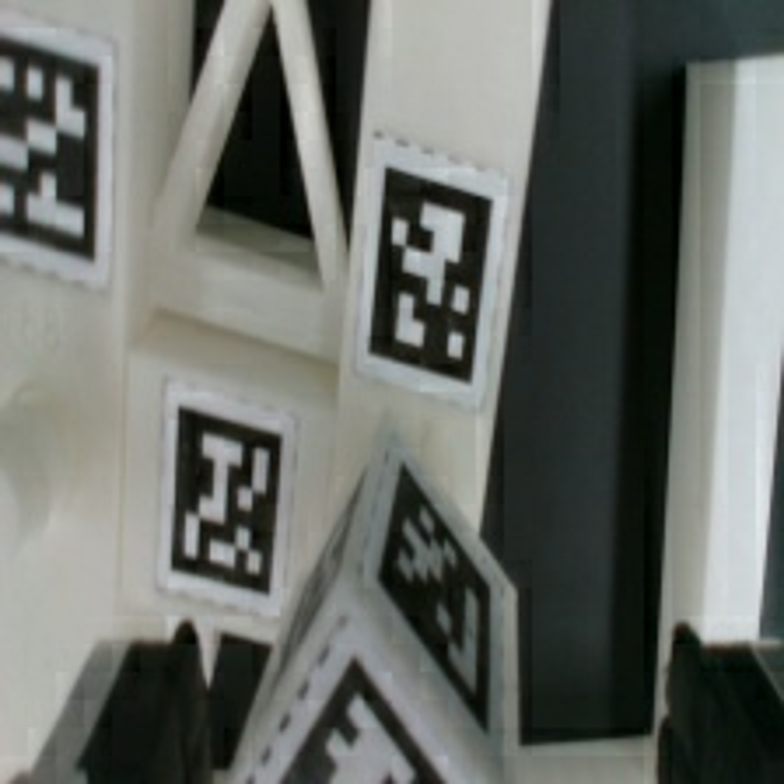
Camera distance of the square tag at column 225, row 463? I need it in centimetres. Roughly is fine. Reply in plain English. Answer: The distance between the lens and the square tag at column 225, row 463 is 11 centimetres.
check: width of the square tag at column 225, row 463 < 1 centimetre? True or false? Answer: False
